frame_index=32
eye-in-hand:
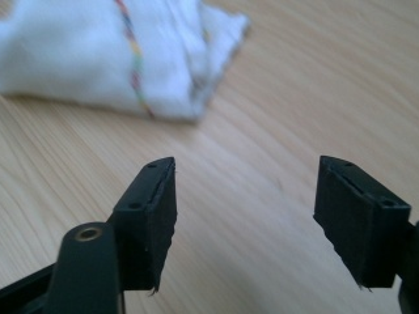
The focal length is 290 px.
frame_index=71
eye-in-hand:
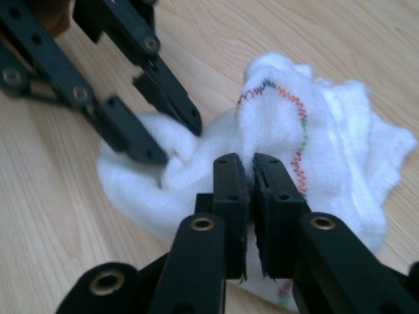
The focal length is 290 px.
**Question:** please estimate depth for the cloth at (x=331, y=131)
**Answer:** 0.133 m

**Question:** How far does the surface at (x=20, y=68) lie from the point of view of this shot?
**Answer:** 0.108 m

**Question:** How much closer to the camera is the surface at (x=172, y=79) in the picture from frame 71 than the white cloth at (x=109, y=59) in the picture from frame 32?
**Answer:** 0.042 m

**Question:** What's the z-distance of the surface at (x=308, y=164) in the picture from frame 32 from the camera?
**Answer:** 0.179 m

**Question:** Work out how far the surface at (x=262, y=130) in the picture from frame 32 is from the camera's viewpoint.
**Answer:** 0.190 m

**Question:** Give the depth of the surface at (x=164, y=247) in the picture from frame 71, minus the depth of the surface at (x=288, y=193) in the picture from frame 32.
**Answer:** -0.022 m

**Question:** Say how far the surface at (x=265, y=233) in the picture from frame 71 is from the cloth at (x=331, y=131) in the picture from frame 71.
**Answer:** 0.078 m

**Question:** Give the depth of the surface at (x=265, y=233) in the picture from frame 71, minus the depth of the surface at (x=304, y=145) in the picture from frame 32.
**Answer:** -0.108 m

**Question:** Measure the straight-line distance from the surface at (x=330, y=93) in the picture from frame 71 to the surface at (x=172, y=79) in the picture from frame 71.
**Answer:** 0.088 m

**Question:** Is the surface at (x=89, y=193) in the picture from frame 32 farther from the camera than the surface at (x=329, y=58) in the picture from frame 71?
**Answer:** no

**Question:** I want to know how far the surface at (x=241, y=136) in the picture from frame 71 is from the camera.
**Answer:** 0.110 m

